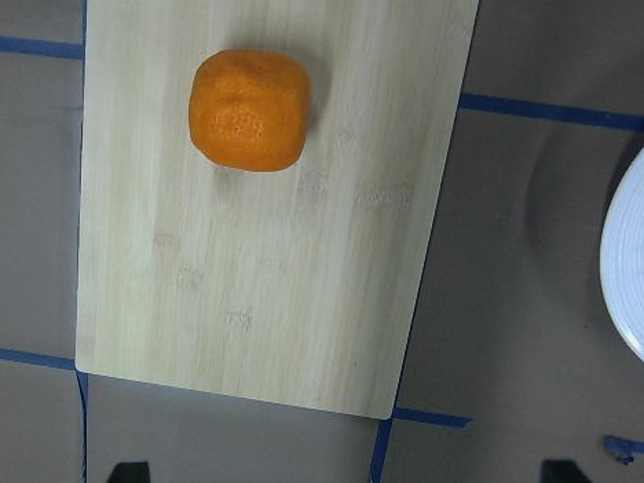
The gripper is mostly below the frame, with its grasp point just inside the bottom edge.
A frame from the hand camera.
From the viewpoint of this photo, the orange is 350 millimeters away.
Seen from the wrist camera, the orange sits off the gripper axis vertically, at 122 millimeters up.
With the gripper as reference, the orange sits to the left.
